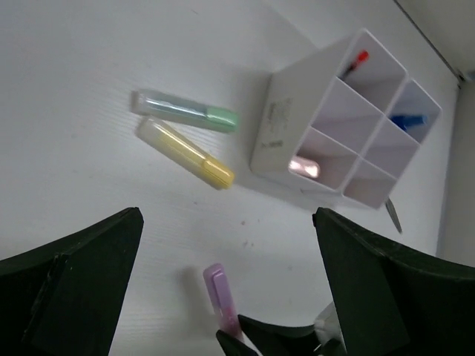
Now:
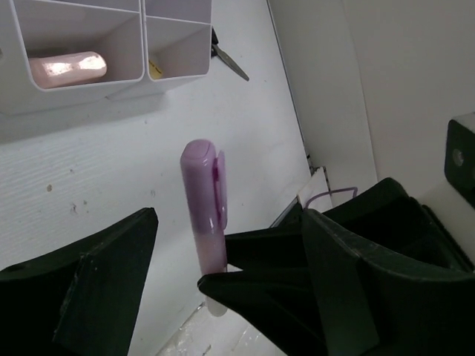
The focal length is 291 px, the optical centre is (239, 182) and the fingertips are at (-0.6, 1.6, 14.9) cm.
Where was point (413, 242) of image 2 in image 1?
out of view
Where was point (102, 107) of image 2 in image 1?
[295, 194]
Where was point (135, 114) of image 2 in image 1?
[310, 209]
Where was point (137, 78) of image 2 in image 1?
[333, 189]
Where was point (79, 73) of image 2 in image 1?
[302, 170]
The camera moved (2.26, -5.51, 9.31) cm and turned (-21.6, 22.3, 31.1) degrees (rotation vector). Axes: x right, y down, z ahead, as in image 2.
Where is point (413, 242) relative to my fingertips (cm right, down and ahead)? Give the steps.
Same point in image 1: out of view, so can't triangulate
Depth ≈ 14.5 cm
Right of the camera = (x - centre x) × depth / focal length = (413 - 239) × 14.5 / 291 = 8.7 cm
Down from the camera = (y - centre y) × depth / focal length = (242 - 182) × 14.5 / 291 = 3.0 cm
Offset = (right, down, depth) - fingertips = (8.7, 3.0, 14.5) - (-0.6, 1.6, 14.9) = (9.3, 1.4, -0.4) cm
Is that point where the fingertips would close? no
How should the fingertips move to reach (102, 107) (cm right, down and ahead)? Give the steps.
Same point in image 1: (295, 194)
Lens distortion: small
With the camera's turn undone = (295, 194) rotated by (21.6, -22.3, -31.1) degrees = (151, 83)
Disparity in x = 151 - 102 = 49 px
Pixels from centre = 151 - 239 = -88 px
Depth = (focal length × move right - pixels from centre × move ahead) / disparity = (291 × 2.26 - (-88) × 9.31) / 49 = (657.66 - (-819.28)) / 49 = 1476.94 / 49 = 30.1 cm
Right of the camera = (x - centre x) × depth / focal length = (102 - 239) × 30.1 / 291 = -14.2 cm
Down from the camera = (y - centre y) × depth / focal length = (107 - 182) × 30.1 / 291 = -7.8 cm
Offset = (right, down, depth) - fingertips = (-14.2, -7.8, 30.1) - (-0.6, 1.6, 14.9) = (-13.6, -9.4, 15.2) cm
Is that point where the fingertips would close? no
